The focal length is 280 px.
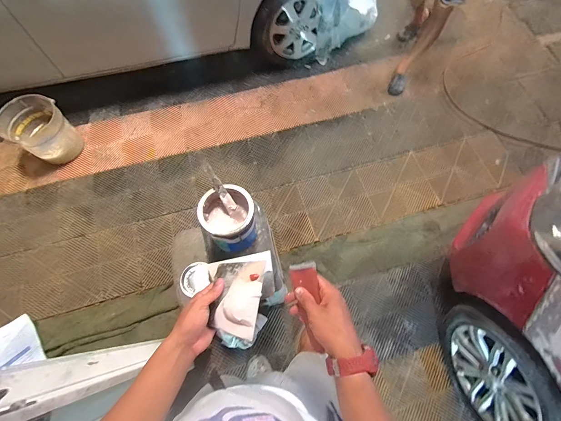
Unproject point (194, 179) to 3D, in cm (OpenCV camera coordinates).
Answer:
(-53.4, -19.3, 172.6)

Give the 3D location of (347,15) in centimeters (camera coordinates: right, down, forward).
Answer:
(44.5, -130.5, 186.1)

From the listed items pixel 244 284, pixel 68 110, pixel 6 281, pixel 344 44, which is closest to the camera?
pixel 244 284

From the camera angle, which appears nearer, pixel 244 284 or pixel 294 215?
pixel 244 284

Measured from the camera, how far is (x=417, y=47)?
1807 millimetres

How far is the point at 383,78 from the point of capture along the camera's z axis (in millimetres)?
2038

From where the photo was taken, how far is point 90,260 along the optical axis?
4.922 feet

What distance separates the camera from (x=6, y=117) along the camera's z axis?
1.518m

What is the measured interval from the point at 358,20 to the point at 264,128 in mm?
998

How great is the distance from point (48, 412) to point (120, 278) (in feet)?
3.956

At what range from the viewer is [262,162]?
179.9cm

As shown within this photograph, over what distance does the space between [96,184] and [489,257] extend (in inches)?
80.53

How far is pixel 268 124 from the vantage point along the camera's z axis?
75.19 inches

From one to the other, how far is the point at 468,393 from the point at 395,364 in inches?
11.94

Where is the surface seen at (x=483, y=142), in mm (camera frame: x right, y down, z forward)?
(1373, -456, 1879)

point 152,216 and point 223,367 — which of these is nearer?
point 223,367

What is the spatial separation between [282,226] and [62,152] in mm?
1416

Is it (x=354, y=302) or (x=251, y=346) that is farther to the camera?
(x=354, y=302)

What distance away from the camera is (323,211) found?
65.72 inches

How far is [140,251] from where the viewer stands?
60.80 inches

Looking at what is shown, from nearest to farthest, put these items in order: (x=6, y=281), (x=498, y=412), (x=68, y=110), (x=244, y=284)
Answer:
1. (x=244, y=284)
2. (x=498, y=412)
3. (x=6, y=281)
4. (x=68, y=110)

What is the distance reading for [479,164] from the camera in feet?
5.764

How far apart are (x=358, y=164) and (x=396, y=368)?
1.153m
